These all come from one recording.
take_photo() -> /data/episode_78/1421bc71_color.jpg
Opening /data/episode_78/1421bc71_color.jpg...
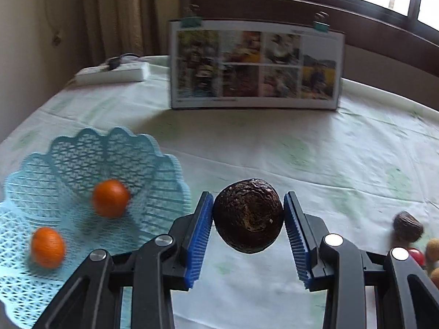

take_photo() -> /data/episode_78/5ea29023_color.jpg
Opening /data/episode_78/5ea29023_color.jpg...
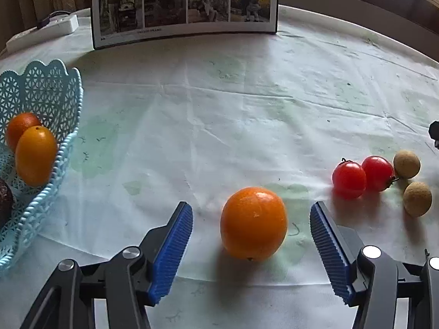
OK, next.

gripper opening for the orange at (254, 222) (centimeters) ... 3.5
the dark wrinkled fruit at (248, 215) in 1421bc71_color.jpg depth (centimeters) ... 10.2
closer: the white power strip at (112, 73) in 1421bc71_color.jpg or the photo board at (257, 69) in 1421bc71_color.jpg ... photo board
